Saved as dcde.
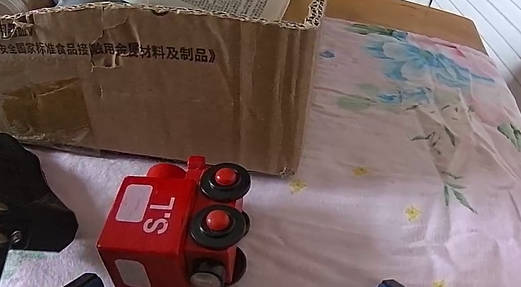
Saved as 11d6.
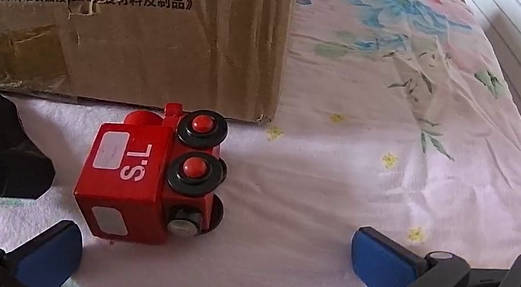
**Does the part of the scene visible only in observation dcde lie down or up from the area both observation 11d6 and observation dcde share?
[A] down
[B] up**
[B] up

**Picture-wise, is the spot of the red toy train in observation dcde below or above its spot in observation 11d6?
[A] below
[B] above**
[A] below

